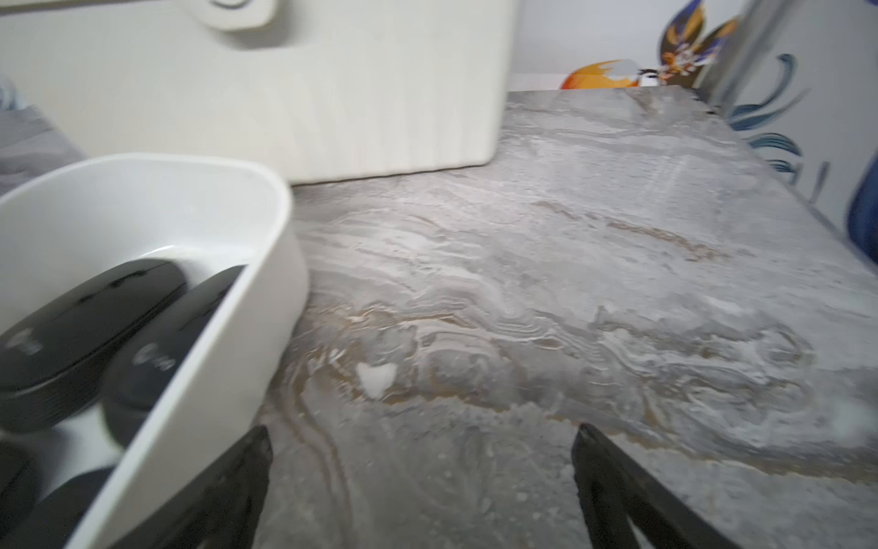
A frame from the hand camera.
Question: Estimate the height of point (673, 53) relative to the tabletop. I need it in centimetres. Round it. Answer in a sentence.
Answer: Its height is 3cm.

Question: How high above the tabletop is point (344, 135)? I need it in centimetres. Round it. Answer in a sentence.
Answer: Its height is 4cm.

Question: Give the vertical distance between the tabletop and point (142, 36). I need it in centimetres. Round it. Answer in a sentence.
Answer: It's 11cm up.

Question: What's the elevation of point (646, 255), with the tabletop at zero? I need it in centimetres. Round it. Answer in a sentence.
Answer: It's 0cm up.

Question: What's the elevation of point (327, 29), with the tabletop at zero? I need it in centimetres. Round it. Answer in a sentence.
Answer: It's 10cm up.

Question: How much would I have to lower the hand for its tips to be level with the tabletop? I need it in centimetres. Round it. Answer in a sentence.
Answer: The drop is 5cm.

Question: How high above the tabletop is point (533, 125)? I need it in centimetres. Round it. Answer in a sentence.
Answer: Its height is 0cm.

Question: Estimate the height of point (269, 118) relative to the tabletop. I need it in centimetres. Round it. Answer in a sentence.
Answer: It's 6cm up.

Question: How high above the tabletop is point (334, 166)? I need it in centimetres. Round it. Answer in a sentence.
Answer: Its height is 2cm.

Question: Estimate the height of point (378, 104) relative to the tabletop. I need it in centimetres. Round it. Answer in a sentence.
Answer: It's 6cm up.

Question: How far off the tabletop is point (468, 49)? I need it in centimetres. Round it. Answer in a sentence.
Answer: It's 9cm up.

